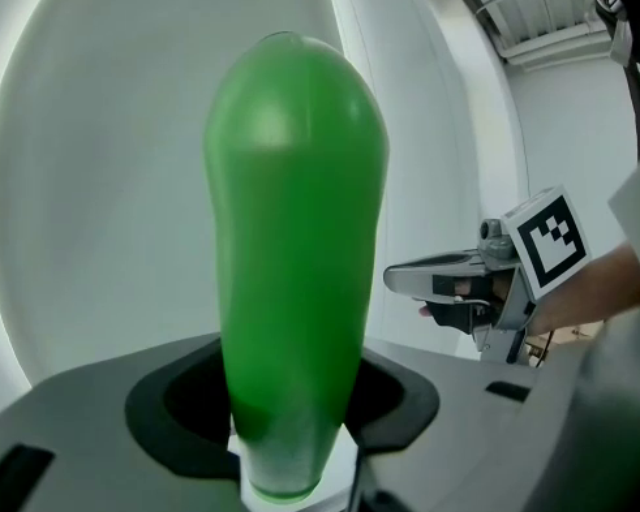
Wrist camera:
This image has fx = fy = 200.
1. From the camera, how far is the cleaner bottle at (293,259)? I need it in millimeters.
48 mm
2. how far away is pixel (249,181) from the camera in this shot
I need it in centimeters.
4.4 cm
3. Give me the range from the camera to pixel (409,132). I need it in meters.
0.333 m
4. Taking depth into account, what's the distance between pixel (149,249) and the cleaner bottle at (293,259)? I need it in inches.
12.3 in
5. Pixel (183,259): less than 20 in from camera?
yes
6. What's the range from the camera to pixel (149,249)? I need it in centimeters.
23.2 cm
